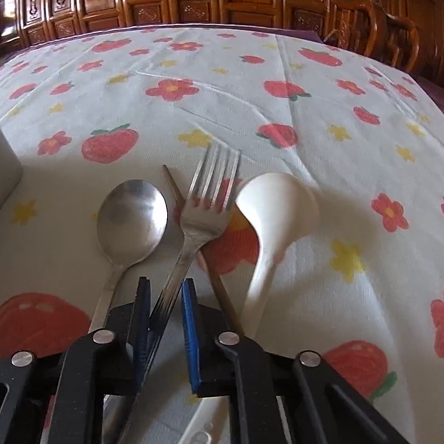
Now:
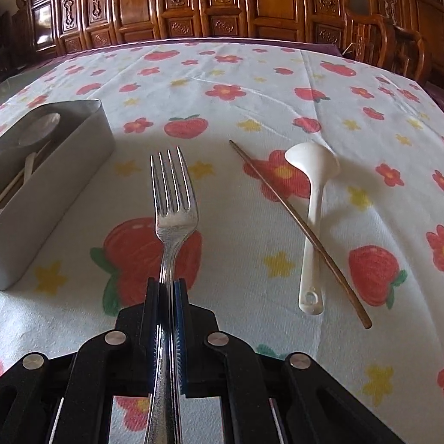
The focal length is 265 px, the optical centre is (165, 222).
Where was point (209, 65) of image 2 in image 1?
[161, 54]
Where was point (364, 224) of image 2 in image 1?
[347, 304]
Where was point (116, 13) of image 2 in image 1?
[81, 1]
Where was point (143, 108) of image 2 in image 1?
[67, 117]
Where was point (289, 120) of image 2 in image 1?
[252, 128]
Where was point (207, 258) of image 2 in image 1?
hidden
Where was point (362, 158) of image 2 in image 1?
[354, 187]
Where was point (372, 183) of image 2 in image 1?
[366, 230]
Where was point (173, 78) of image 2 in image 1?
[114, 73]
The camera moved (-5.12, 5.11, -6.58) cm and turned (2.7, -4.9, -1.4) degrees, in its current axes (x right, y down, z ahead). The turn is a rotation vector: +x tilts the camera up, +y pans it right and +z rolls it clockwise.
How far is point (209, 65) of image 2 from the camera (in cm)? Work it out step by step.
Match in image 1: (161, 54)
Lens distortion: too large to triangulate
Depth by eye ≈ 41.9 cm
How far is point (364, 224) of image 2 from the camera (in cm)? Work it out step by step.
Match in image 1: (347, 304)
Lens distortion: too large to triangulate
Depth by eye ≈ 16.7 cm
